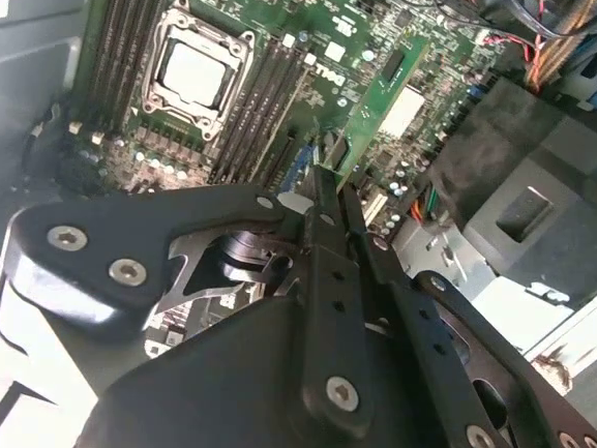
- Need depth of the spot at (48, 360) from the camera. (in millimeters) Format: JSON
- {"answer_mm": 74}
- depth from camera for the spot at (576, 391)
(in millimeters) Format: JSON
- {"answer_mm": 1961}
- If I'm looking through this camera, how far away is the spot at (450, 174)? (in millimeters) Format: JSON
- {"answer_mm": 320}
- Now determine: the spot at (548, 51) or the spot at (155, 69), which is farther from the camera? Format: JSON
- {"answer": "spot at (155, 69)"}
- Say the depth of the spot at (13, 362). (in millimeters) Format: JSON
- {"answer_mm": 84}
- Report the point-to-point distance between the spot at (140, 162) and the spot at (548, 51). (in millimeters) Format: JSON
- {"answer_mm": 343}
